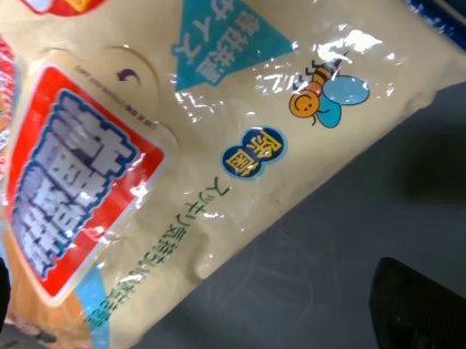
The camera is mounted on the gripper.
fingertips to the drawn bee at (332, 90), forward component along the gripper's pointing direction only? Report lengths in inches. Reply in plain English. Depth-wise, along the approach, the drawn bee at (332, 90) lies in front of the fingers by 0.7 in.
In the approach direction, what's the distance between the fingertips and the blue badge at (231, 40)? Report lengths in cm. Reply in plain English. To be level with the blue badge at (231, 40), the gripper must still advance 2.2 cm.
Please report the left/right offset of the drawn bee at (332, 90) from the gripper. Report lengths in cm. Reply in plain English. The left/right displacement of the drawn bee at (332, 90) relative to the tool tip is 3.8 cm right.
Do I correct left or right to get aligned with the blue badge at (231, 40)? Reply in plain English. In the photo, the blue badge at (231, 40) is found to the right of the gripper.
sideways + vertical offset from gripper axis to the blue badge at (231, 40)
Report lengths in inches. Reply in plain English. To line the gripper up with the blue badge at (231, 40) in its own frame, it should move 0.5 in right and 2.3 in up.
